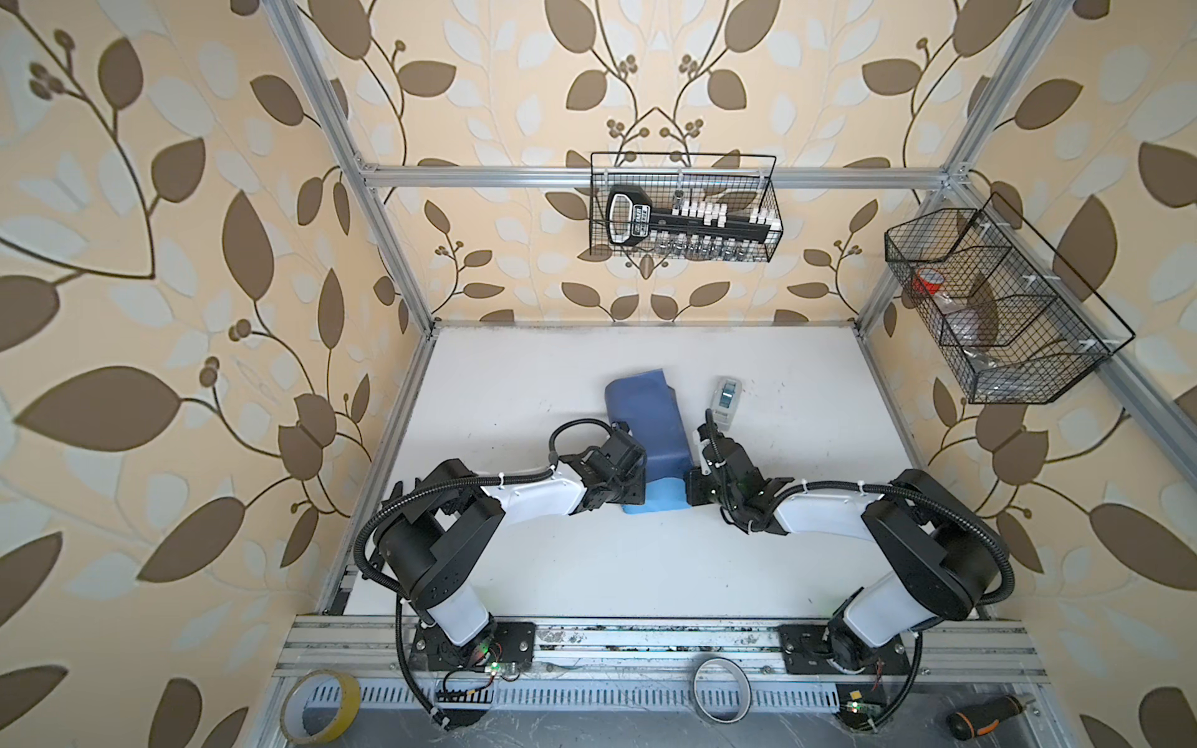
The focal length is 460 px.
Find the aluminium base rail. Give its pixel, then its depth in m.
(656, 650), 0.764 m
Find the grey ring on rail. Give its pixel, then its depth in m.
(722, 689), 0.722 m
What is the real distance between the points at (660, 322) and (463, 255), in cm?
53.3
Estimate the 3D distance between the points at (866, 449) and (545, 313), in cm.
84.3
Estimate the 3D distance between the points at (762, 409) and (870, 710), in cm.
55.9
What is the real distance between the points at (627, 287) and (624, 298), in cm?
4.3
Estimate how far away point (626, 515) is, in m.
0.904
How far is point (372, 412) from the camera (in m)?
1.014
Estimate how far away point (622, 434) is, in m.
0.724
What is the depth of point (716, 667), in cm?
74.5
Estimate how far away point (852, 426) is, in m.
1.029
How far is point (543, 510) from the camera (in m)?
0.583
